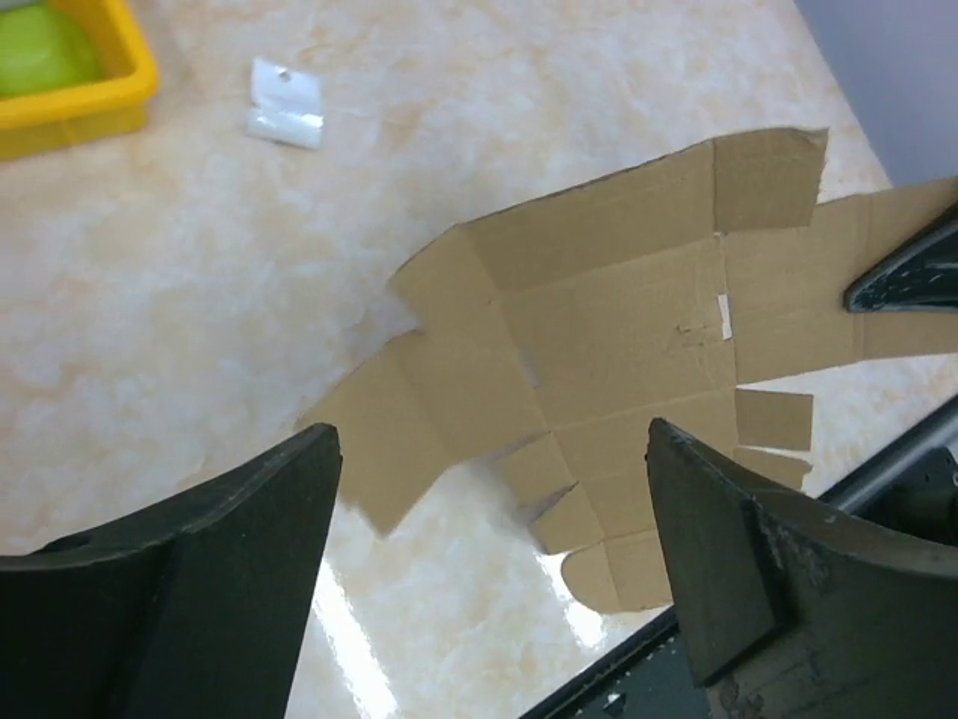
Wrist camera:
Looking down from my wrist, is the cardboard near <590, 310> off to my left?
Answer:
no
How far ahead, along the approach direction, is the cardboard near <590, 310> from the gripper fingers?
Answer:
approximately 5.1 in
